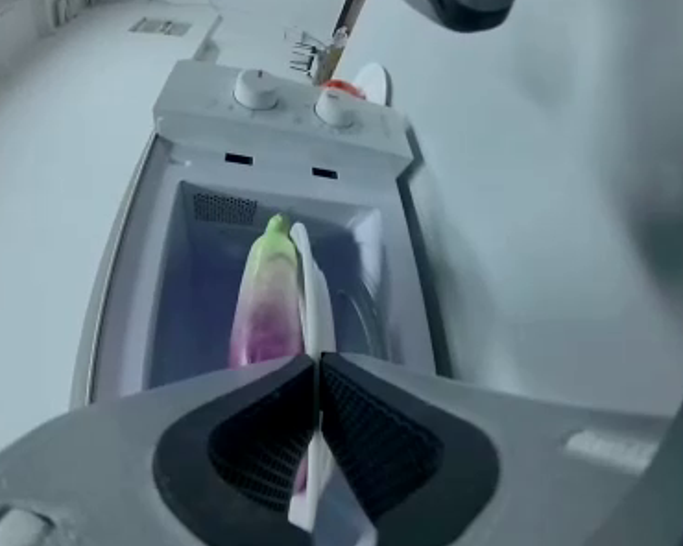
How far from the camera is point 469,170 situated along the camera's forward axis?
0.715 feet

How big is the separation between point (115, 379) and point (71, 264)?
1.25m

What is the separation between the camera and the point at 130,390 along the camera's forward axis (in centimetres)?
13.9

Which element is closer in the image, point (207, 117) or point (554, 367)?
point (554, 367)

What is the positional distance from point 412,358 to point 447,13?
0.22 m

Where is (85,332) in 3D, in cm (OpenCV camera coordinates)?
(-14.7, 4.3, 12.9)

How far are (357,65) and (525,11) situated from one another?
14.03 inches

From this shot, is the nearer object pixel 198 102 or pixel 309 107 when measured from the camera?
pixel 198 102

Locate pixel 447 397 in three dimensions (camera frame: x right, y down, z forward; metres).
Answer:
(0.031, 0.037, 0.080)

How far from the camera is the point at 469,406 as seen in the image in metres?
0.07

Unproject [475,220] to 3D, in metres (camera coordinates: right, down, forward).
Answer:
(0.111, -0.040, 0.216)

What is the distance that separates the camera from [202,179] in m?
0.20

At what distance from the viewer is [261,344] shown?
0.14 meters

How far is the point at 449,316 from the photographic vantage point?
24.2 centimetres

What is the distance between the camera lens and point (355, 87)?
38.1 centimetres

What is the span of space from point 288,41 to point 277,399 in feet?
11.43

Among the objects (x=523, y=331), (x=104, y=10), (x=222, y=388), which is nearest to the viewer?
(x=222, y=388)

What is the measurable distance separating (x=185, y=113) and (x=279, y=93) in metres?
0.09

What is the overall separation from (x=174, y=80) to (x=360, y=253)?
0.808 feet

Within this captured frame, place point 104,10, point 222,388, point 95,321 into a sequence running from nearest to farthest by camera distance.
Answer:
1. point 222,388
2. point 95,321
3. point 104,10

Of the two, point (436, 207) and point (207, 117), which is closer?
point (207, 117)

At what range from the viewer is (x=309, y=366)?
0.11 metres

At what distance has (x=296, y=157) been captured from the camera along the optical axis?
0.23 m
